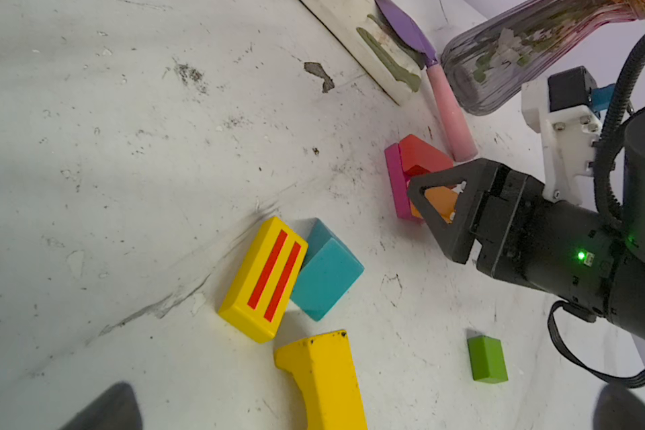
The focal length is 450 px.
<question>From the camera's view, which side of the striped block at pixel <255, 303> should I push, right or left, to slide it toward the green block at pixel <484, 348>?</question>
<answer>Left</answer>
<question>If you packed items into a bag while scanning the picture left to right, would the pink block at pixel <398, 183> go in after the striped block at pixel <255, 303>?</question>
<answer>Yes</answer>
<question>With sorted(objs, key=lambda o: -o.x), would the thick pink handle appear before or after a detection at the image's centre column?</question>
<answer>Before</answer>
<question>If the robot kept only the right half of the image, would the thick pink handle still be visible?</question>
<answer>Yes</answer>
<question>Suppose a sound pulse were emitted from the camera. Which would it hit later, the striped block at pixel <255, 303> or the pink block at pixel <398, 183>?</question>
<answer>The pink block</answer>
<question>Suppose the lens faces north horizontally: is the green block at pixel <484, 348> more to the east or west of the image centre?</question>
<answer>East</answer>
